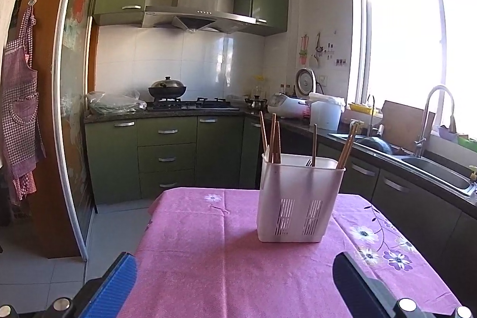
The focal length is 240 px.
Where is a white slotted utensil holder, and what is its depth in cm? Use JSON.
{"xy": [298, 199], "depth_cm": 39.8}
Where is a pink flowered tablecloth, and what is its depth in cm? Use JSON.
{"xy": [236, 303], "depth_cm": 30.4}
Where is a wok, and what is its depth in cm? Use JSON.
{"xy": [167, 88], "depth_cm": 170.8}
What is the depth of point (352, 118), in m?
1.49
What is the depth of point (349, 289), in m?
0.09
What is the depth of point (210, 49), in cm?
206.4
